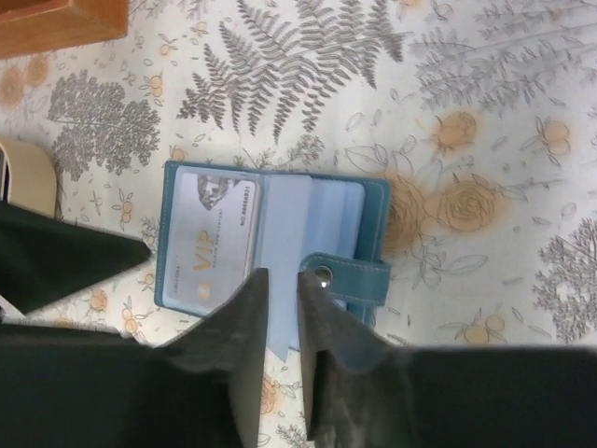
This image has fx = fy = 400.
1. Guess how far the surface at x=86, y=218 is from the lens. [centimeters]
approx. 32 centimeters
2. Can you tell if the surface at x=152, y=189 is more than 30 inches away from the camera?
no
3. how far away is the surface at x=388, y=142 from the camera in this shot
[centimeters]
approx. 23 centimeters
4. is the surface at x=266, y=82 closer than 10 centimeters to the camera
no
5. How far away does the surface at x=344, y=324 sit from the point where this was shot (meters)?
approx. 0.09 meters
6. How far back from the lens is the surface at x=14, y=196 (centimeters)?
approx. 30 centimeters
